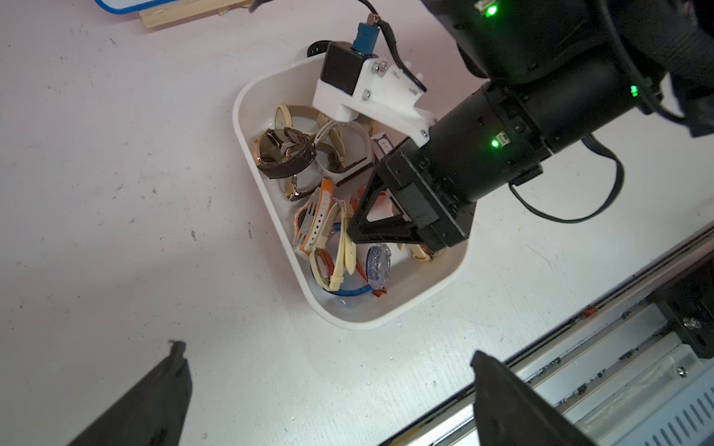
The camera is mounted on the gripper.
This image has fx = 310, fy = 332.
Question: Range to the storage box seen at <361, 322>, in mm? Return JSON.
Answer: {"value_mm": 251}

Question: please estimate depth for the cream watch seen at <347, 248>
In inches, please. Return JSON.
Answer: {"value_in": 10.9}

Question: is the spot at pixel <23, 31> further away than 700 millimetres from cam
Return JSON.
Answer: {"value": false}

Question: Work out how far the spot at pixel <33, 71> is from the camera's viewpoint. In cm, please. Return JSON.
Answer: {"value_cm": 30.8}

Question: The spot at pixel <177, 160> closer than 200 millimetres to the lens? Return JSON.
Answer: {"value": false}

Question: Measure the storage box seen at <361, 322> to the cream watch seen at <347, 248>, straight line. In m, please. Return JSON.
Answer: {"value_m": 0.059}

